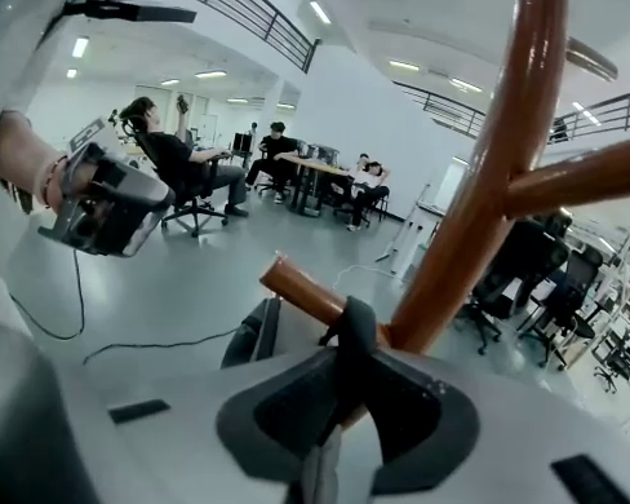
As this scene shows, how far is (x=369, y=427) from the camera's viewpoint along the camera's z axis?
692mm

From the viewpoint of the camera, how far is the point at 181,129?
1522 mm

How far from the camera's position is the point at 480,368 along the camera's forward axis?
1019 mm

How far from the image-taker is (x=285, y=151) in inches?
114.45

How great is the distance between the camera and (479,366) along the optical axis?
1036 millimetres

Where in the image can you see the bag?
(252,334)

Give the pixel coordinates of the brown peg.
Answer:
(305, 292)

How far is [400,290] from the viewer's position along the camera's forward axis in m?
1.75

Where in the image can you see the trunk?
(483,168)
